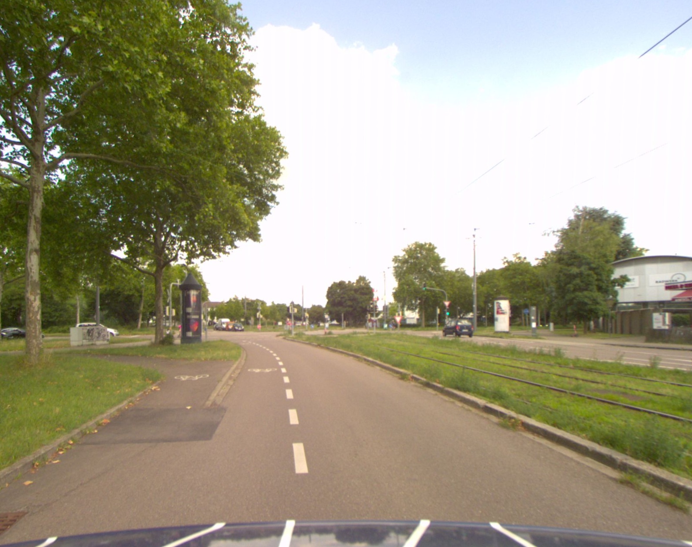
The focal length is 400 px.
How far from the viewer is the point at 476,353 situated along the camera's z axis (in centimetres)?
1931

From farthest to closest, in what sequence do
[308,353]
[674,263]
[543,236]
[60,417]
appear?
1. [674,263]
2. [543,236]
3. [308,353]
4. [60,417]

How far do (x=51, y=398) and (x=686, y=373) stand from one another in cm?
1712

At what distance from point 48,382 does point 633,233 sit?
7293cm

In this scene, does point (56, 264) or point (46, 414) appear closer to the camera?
point (46, 414)

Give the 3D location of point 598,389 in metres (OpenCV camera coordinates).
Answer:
(5.69, 2.73, 9.81)

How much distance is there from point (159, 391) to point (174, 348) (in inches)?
488

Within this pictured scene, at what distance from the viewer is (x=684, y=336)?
27.0m

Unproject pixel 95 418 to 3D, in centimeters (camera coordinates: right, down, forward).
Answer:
(-409, 233, 573)

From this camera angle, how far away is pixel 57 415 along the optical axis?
559cm

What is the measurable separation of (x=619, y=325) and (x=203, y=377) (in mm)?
45639

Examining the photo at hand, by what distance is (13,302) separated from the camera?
46.5m

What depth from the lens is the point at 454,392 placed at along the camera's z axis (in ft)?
25.6

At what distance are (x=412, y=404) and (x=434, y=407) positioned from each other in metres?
0.42

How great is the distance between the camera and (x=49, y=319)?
5092 centimetres

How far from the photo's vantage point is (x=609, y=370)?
12.6m

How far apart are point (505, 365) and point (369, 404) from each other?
29.3 ft

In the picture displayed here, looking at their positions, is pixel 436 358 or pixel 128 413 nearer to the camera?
pixel 128 413

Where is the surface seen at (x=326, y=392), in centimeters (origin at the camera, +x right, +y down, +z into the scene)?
(-49, 273, 885)

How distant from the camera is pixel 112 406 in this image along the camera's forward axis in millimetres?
6505

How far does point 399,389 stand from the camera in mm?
9181

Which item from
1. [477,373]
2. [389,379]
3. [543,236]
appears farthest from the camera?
[543,236]

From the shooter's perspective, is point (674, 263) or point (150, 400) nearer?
point (150, 400)
